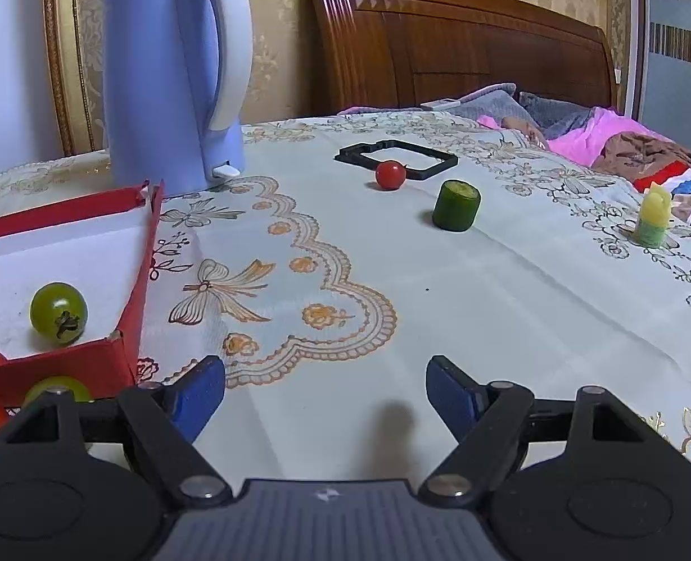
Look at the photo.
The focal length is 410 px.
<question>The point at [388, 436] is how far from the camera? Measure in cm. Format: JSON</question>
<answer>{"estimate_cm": 16.0}</answer>
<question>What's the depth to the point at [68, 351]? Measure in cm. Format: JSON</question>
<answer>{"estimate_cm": 15.0}</answer>
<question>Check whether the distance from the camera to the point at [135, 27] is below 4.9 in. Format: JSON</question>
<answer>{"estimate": false}</answer>
